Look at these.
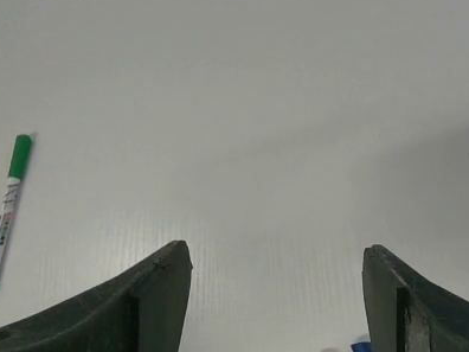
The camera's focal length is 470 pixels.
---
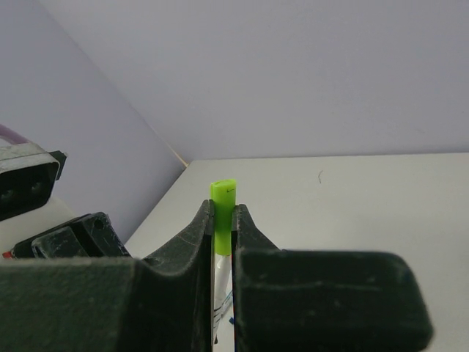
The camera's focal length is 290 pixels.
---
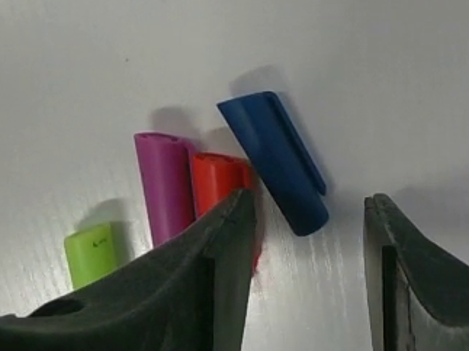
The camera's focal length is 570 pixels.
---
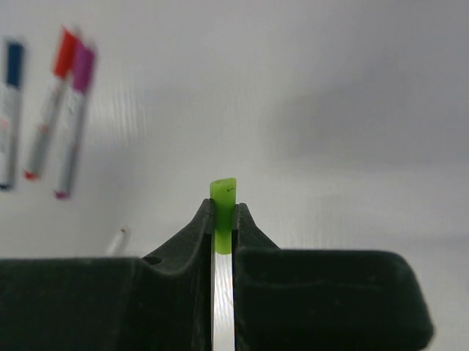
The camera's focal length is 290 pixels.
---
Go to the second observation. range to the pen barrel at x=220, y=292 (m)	0.16
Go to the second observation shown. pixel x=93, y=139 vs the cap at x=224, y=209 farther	pixel x=93, y=139
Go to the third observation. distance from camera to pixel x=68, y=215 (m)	0.17
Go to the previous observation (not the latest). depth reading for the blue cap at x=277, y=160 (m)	0.15
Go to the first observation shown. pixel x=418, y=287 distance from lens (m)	0.10
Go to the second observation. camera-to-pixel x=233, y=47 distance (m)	0.51
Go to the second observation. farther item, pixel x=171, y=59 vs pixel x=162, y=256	pixel x=171, y=59
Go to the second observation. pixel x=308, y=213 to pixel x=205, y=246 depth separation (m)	0.42
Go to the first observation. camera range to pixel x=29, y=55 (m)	0.50
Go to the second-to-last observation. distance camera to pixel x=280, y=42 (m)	0.15
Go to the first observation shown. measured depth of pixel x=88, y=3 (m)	0.50
